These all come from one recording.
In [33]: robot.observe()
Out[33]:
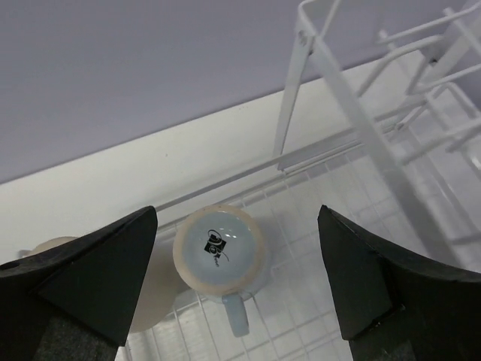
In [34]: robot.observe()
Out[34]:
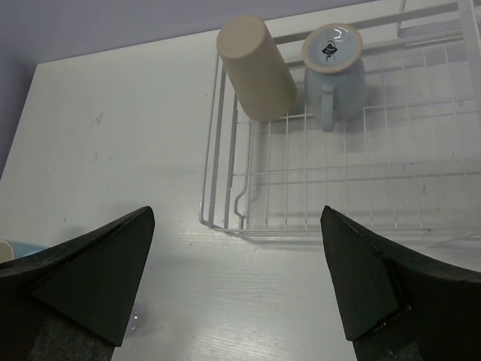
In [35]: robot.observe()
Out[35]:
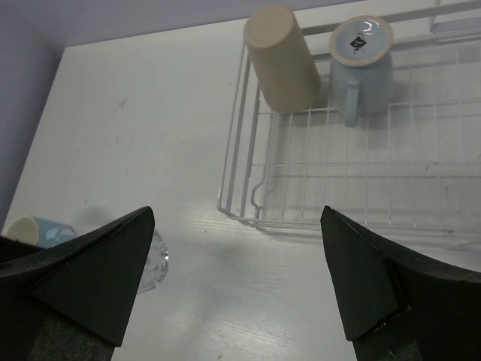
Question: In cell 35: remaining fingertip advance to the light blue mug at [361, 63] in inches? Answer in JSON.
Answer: {"answer_in": 8.5}

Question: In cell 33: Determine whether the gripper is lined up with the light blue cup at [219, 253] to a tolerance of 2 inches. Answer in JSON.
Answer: {"answer": false}

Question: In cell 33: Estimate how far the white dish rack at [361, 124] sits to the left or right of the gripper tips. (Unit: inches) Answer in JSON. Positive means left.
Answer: {"left_in": -2.3}

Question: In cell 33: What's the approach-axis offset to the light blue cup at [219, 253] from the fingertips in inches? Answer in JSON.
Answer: {"answer_in": 0.7}

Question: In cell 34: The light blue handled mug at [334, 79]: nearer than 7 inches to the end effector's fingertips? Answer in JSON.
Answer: {"answer": false}

